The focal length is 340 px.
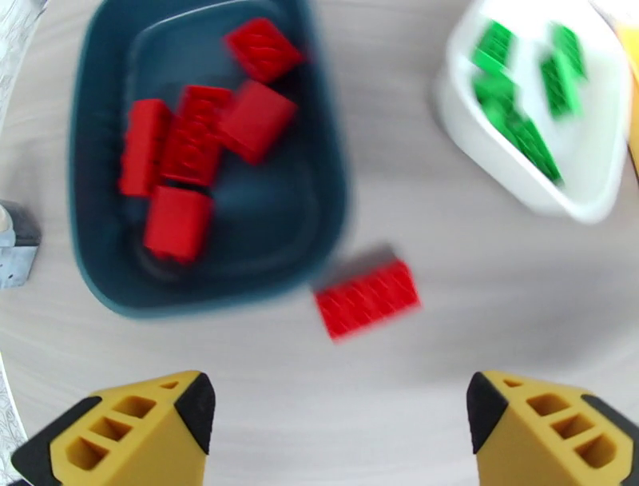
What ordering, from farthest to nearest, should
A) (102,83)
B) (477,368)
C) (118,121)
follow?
1. (477,368)
2. (118,121)
3. (102,83)

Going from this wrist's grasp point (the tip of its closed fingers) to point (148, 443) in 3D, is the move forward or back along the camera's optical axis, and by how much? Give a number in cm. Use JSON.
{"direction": "back", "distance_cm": 3.6}

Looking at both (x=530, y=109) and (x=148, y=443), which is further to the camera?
(x=530, y=109)

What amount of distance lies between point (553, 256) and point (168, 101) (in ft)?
1.118

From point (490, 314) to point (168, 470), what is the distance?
24.4cm

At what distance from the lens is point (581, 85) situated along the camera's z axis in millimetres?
239

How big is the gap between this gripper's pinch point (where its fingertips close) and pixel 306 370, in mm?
140

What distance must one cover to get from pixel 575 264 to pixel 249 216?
0.289m

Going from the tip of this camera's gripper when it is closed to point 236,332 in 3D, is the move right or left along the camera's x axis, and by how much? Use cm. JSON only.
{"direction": "left", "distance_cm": 6.6}

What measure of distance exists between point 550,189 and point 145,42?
1.052ft

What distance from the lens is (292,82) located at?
0.715ft

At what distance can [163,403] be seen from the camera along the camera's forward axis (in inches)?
2.60

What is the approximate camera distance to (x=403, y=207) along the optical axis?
0.760 feet

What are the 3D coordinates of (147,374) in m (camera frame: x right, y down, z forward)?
(-0.137, 0.104, 0.207)

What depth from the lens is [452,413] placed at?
0.232 meters

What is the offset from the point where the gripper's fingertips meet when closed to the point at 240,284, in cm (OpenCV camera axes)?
(-5.4, -2.0, 9.8)

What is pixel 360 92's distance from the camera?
231 millimetres

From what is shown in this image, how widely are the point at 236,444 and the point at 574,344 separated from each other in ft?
1.053

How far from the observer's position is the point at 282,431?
0.712 feet

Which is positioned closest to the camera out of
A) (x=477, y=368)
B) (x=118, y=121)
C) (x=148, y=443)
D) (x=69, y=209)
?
(x=148, y=443)

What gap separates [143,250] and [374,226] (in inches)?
6.42

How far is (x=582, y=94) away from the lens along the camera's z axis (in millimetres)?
237

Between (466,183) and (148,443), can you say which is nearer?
(148,443)

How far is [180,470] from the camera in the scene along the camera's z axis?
0.211 feet

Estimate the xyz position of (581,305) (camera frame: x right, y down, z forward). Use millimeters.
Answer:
(247, 68, 250)

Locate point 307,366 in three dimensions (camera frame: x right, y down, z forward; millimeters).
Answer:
(-16, 90, 221)

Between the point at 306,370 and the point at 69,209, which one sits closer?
the point at 69,209
